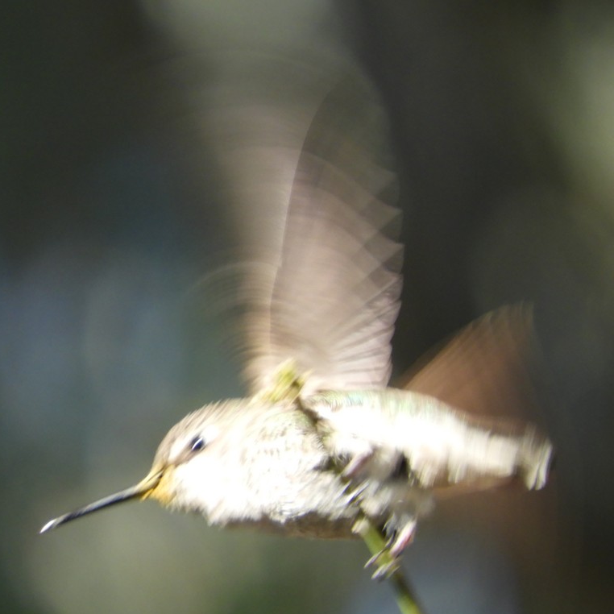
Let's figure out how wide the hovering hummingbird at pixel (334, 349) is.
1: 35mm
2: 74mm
2
